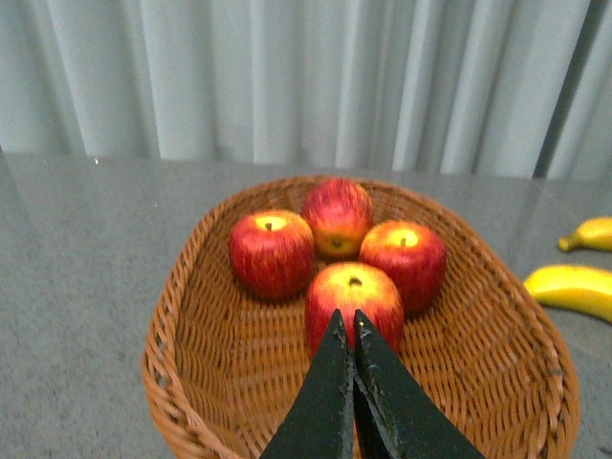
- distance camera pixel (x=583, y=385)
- Looks like 27.2 cm.
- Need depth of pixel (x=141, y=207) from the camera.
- 49.2 cm, roughly.
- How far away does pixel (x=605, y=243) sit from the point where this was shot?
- I'd estimate 42.6 cm.
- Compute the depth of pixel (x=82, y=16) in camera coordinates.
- It's roughly 56.5 cm from the lens.
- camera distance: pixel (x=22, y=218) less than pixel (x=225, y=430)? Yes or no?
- No.
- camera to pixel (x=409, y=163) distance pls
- Depth: 65.3 cm.
